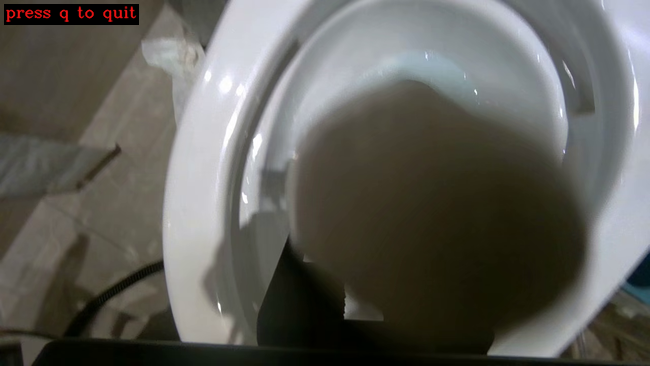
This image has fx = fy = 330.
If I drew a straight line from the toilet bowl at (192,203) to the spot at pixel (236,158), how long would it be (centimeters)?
Approximately 4.7 cm

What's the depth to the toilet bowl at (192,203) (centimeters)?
Approximately 24.8 cm

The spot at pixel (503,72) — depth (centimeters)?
Approximately 34.6 cm

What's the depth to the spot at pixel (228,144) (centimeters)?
Approximately 24.7 cm

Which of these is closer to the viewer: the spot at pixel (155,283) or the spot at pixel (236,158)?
The spot at pixel (236,158)

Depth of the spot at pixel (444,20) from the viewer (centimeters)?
Approximately 33.4 cm

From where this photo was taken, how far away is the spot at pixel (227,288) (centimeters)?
Approximately 26.1 cm

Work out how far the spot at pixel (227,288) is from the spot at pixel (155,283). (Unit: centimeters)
Approximately 49.9 cm

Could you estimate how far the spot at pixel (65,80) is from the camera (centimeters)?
Approximately 55.5 cm

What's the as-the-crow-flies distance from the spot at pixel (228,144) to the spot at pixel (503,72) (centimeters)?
Approximately 29.3 cm

